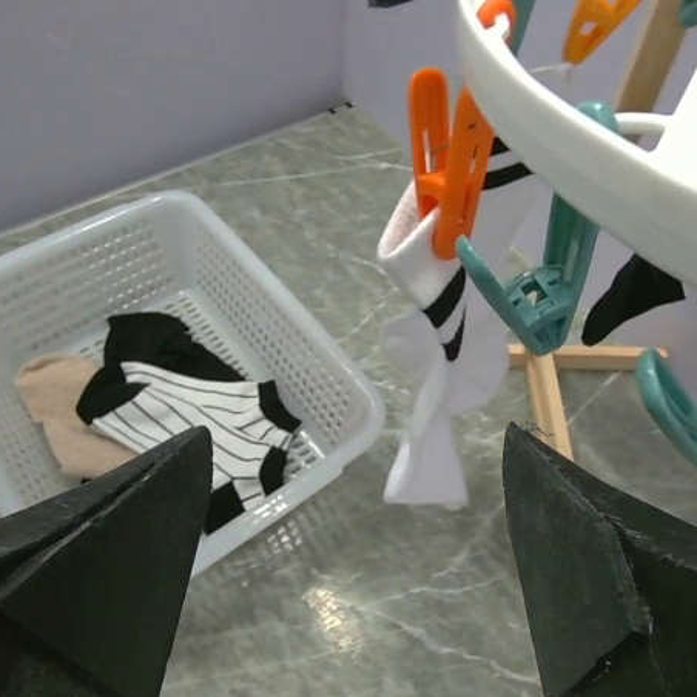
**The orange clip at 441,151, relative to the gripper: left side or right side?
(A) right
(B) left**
A

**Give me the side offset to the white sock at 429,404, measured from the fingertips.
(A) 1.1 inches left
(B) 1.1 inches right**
B

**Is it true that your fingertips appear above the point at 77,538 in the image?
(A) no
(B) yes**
B

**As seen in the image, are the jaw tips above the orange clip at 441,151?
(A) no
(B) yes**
A

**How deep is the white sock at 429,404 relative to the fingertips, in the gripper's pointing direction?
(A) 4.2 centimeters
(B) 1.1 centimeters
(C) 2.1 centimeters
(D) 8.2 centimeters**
D

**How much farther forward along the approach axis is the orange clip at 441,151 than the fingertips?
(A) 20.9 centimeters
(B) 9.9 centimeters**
B

